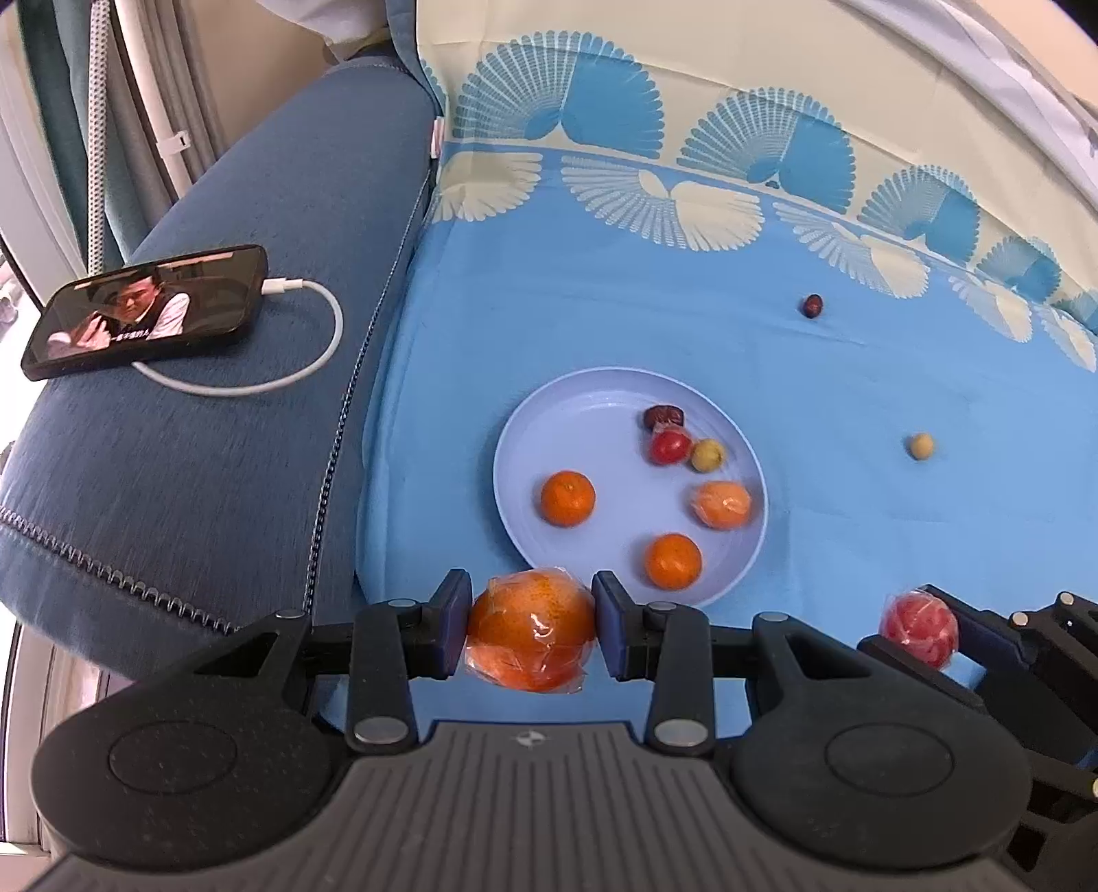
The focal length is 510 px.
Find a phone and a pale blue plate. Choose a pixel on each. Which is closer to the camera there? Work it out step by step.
Phone: pixel (145, 313), depth ~ 20.6 cm
Pale blue plate: pixel (550, 426), depth ~ 37.8 cm
Depths: 20.6 < 37.8
Answer: phone
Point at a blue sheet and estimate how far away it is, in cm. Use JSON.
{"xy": [893, 536], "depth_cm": 35.5}
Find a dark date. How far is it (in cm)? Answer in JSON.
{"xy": [814, 306], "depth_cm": 47.6}
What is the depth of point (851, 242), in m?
0.57
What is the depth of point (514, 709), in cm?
27.9
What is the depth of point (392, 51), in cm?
48.6
